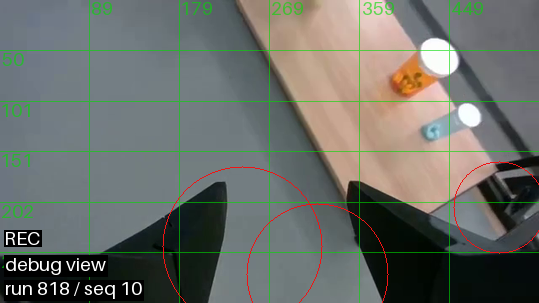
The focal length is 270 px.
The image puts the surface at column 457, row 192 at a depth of 331 mm.
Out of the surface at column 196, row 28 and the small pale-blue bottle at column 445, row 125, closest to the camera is the small pale-blue bottle at column 445, row 125.
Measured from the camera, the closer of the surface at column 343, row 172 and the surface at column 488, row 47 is the surface at column 343, row 172.
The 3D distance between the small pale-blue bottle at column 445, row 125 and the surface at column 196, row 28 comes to 348 mm.
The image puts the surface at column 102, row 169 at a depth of 325 mm.
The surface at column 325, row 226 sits 345 mm from the camera.
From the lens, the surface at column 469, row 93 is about 1251 mm away.
